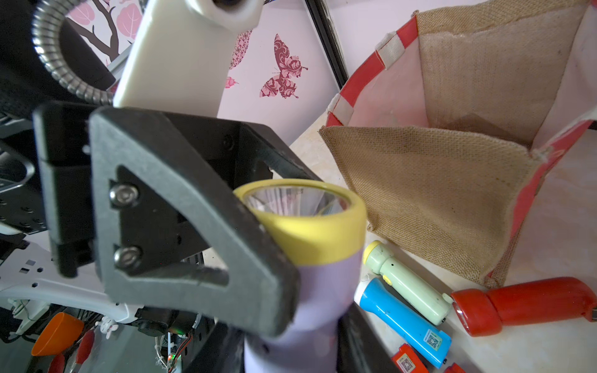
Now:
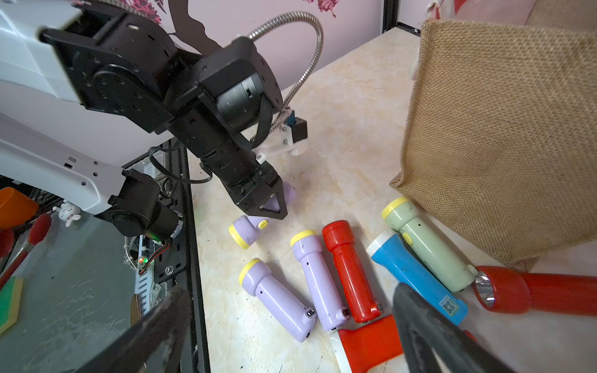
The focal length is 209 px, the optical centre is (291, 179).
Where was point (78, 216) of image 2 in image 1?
[116, 326]
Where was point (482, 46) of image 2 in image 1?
[359, 138]
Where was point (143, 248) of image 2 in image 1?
[171, 345]
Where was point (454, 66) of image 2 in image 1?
[353, 150]
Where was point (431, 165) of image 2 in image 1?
[384, 210]
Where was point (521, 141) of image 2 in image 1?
[416, 189]
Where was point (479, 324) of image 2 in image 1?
[470, 352]
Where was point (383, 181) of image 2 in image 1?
hidden
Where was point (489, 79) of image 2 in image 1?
[374, 155]
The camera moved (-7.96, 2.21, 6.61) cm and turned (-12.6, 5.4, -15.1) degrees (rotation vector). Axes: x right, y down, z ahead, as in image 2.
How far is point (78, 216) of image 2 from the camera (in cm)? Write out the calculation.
Same point in image 1: (116, 326)
Lens distortion: small, but non-square pixels can throw off triangulation
Estimated depth ≈ 55.4 cm
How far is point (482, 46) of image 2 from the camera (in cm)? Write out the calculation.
Same point in image 1: (359, 138)
Lens distortion: small, but non-square pixels can throw off triangulation
Estimated depth ≈ 16.3 cm
